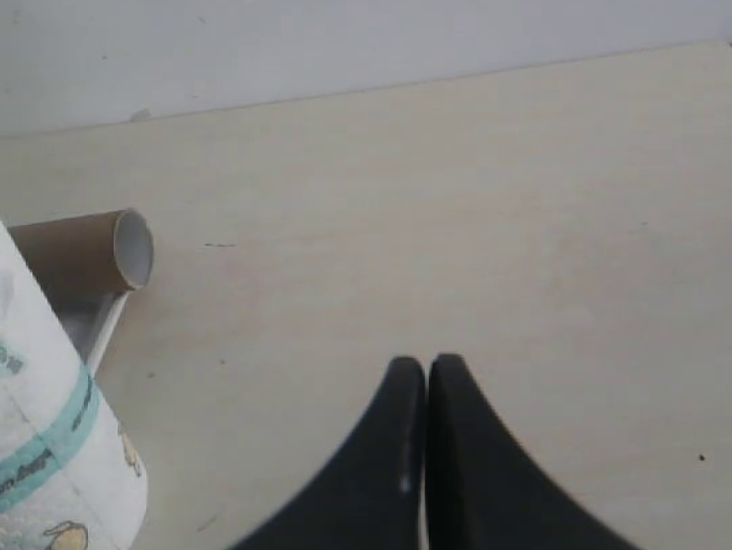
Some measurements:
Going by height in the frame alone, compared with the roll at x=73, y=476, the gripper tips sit higher.
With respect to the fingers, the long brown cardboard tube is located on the left.
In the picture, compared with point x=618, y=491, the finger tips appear higher.
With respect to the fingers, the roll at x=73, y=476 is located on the left.
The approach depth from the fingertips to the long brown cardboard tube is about 24.2 centimeters.
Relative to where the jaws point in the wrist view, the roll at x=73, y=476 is 11.1 centimeters down.
